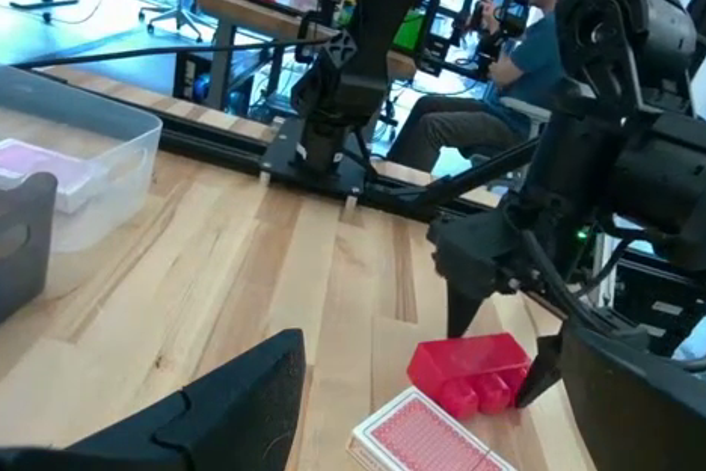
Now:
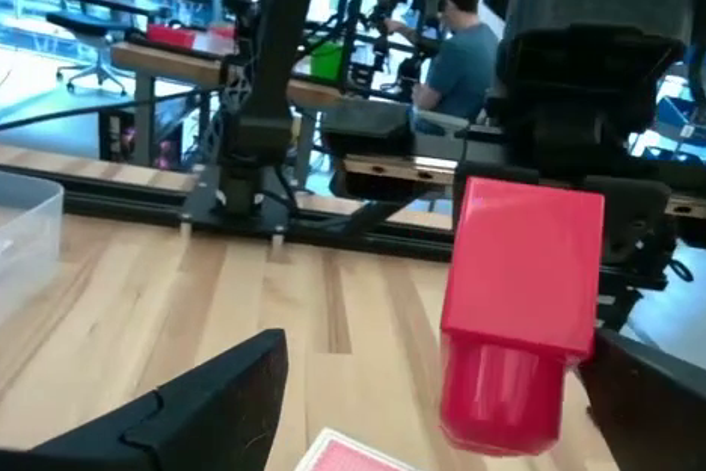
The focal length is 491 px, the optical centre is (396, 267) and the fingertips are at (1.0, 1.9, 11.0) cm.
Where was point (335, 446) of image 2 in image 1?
[417, 404]
